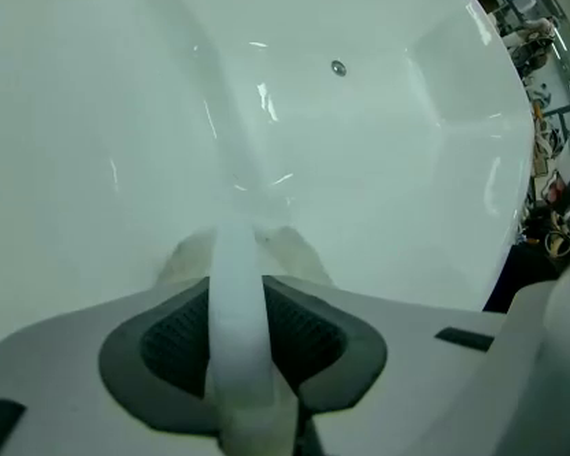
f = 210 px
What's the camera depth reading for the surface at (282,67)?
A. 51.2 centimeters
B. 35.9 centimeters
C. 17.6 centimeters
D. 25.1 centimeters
A
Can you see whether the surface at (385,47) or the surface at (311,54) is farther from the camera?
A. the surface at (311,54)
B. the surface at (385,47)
B
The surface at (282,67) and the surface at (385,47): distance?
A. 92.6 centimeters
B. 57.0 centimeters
B
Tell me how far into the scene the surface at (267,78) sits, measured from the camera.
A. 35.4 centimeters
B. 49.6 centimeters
B
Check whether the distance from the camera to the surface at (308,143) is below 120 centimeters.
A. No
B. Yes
B
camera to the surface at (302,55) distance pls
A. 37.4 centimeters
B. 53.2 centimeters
B
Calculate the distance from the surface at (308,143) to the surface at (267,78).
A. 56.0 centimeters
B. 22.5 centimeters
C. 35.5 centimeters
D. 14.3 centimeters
B
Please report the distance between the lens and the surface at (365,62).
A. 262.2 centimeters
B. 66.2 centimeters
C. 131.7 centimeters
B
